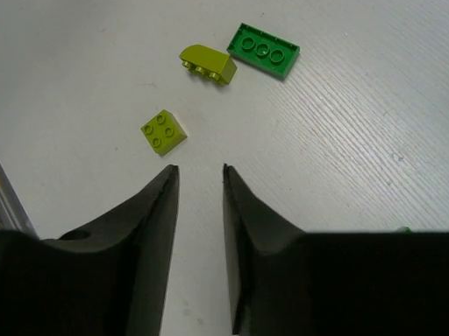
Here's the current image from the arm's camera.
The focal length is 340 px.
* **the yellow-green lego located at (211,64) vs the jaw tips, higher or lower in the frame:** higher
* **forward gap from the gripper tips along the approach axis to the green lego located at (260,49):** 19 cm
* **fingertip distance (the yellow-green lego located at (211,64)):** 19 cm
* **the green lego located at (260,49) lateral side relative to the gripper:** right
